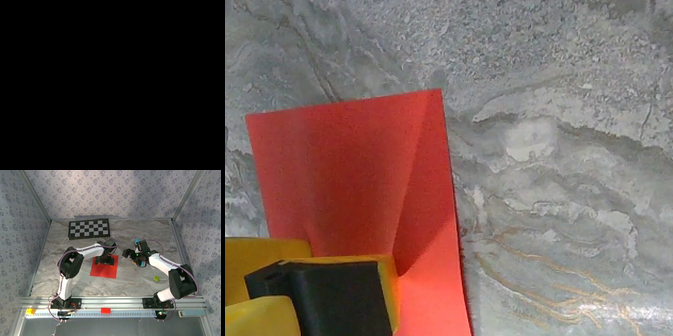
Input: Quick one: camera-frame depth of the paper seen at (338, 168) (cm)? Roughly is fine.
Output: around 24 centimeters
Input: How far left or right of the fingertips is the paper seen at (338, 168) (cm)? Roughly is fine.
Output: 9 centimeters left
